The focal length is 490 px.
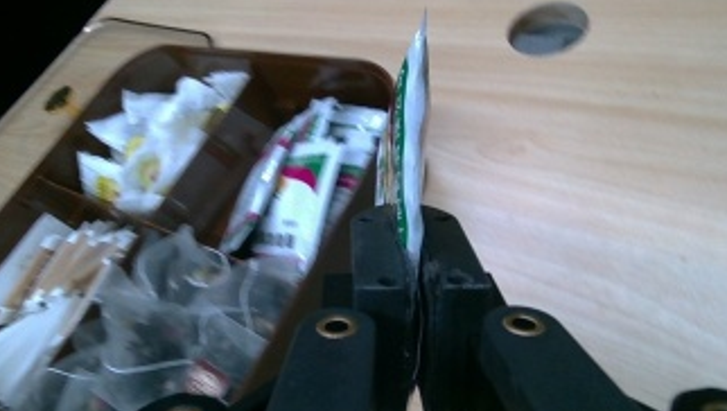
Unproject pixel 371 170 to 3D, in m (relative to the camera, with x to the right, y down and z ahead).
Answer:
(0.004, -0.016, 0.233)

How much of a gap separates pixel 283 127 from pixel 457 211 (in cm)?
14.8

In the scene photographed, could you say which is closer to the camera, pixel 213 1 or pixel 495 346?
pixel 495 346

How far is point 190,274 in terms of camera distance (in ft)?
0.802

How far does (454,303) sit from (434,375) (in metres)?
0.012

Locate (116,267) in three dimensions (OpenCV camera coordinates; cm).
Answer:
(-13.5, 3.4, 26.7)

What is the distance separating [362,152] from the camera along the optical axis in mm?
259

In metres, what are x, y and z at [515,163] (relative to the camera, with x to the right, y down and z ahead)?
(0.085, -0.023, 0.276)

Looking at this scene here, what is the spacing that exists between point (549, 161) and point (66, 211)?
330 millimetres

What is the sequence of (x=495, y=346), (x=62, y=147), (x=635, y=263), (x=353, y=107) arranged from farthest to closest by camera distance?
(x=62, y=147) → (x=353, y=107) → (x=635, y=263) → (x=495, y=346)

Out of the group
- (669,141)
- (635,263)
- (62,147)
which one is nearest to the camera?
(635,263)

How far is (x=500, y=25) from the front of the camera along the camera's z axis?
33.7 centimetres

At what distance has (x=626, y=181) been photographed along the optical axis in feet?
0.811

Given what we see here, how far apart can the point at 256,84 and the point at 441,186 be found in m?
0.142

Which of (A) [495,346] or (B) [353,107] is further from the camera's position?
(B) [353,107]

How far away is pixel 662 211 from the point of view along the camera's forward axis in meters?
0.233

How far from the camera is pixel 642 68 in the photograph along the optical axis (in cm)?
27.8

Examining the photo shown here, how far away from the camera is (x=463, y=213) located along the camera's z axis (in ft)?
0.889

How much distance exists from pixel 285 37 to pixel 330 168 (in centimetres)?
21.9

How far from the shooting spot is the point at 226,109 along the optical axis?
1.028 feet

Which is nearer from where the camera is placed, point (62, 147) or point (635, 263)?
point (635, 263)

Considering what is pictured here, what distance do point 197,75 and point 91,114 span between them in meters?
0.083

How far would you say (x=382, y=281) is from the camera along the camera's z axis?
0.258 feet
